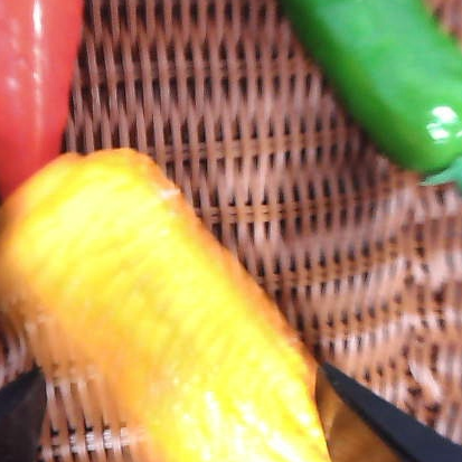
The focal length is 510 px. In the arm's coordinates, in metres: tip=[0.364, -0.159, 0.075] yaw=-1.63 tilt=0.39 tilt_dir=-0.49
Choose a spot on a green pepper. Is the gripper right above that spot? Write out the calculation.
Green pepper: at (393, 79)
Spot straight below the gripper: (187, 380)
Error right in the picture ≈ 0.060 m
Error up in the picture ≈ 0.080 m
Picture right, in the arm's axes = (cos(yaw), sin(yaw)) = (cos(-1.63), sin(-1.63)) = (-0.059, -0.998)
Picture up, in the arm's axes = (-sin(yaw), cos(yaw)) = (0.998, -0.059)
Move = error right × picture right + error up × picture up = 0.060 × (-0.059, -0.998) + 0.080 × (0.998, -0.059) = (0.076, -0.065) m
New position = tip + move = (0.364, -0.159) + (0.076, -0.065) = (0.440, -0.224) m
Length of the move = √(0.076² + (-0.065)²) = 0.100 m
Lined up (within 0.02 m)? 0.100 ≥ 0.02, so no
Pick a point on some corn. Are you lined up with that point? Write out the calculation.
Corn: at (165, 347)
Spot straight below the gripper: (187, 380)
Error right in the picture ≈ -0.006 m
Error up in the picture ≈ 0.009 m
Picture right, in the arm's axes = (cos(yaw), sin(yaw)) = (cos(-1.63), sin(-1.63)) = (-0.059, -0.998)
Picture up, in the arm's axes = (-sin(yaw), cos(yaw)) = (0.998, -0.059)
Move = error right × picture right + error up × picture up = -0.006 × (-0.059, -0.998) + 0.009 × (0.998, -0.059) = (0.009, 0.005) m
New position = tip + move = (0.364, -0.159) + (0.009, 0.005) = (0.373, -0.154) m
Length of the move = √(0.009² + 0.005²) = 0.010 m
Lined up (within 0.02 m)? 0.010 < 0.02, so yes
